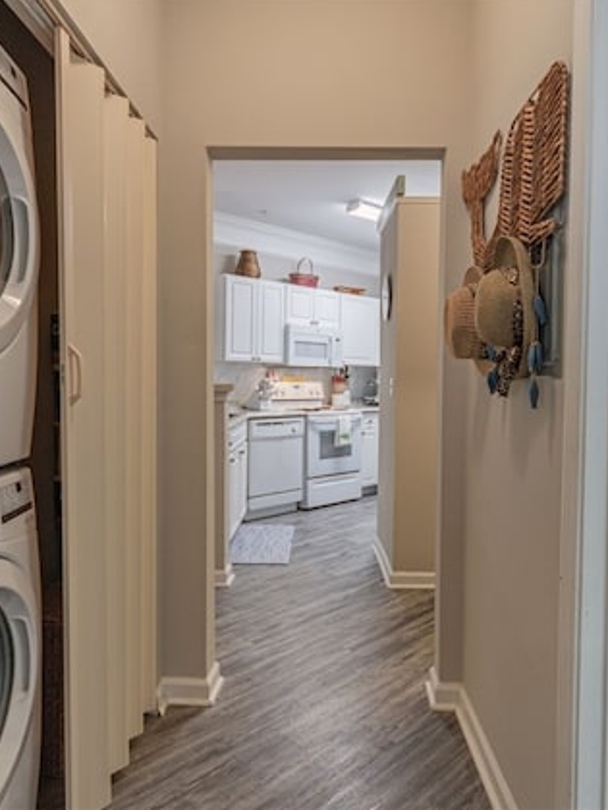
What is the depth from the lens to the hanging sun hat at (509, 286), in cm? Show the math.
Opposite edges: (504, 237), (506, 348)
Physical size across the view ~ 26.5 cm
Size in the image = sqrt((506 - 504)**2 + (348 - 237)**2) = 111 px
Focal length ~ 560 px
Distance from the camera = focal length * physical size / size in the image = 560 * 26.5 / 111 = 133.7 cm
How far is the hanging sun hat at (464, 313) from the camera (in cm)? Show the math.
Opposite edges: (470, 267), (472, 360)
Physical size across the view ~ 26.3 cm
Size in the image = sqrt((472 - 470)**2 + (360 - 267)**2) = 93 px
Distance from the camera = focal length * physical size / size in the image = 560 * 26.3 / 93 = 158.4 cm
